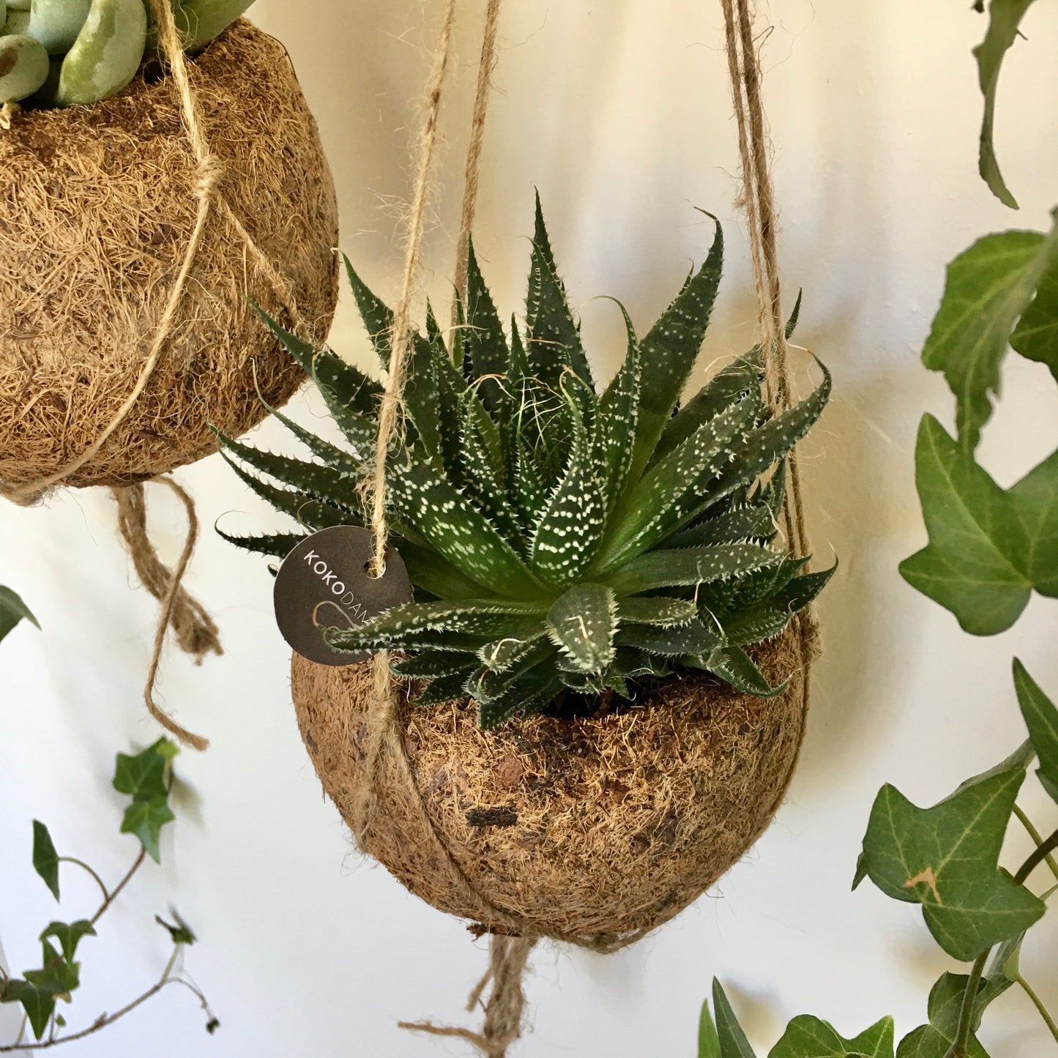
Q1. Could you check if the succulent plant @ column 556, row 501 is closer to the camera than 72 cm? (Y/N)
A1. Y

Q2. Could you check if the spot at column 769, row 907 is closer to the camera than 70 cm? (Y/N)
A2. Y

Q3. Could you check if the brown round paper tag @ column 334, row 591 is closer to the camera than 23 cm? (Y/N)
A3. N

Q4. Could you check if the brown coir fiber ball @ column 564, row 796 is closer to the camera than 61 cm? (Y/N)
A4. Y

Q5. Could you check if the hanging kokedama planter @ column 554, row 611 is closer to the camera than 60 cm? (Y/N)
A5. Y

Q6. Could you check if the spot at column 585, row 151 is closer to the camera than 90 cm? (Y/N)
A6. Y

